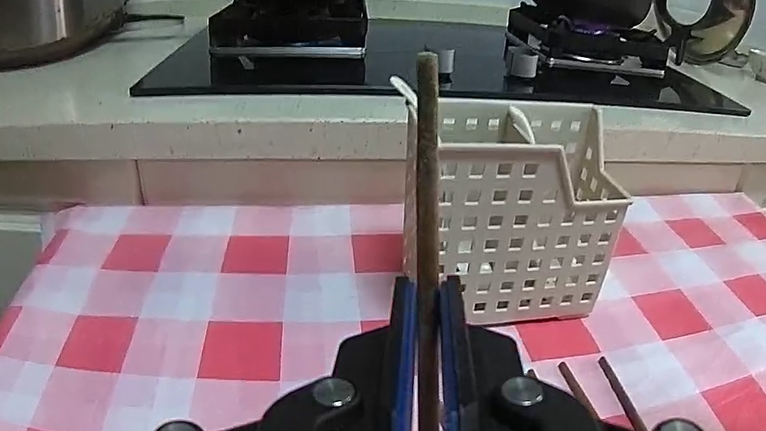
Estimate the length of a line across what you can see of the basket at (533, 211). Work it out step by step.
Actual size ≈ 16.0 cm
Edges: (534, 103), (534, 319)
Size in pixels = 319 - 103 = 216 px
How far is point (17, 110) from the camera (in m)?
0.425
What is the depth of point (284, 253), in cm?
42.3
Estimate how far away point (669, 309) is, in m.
0.386
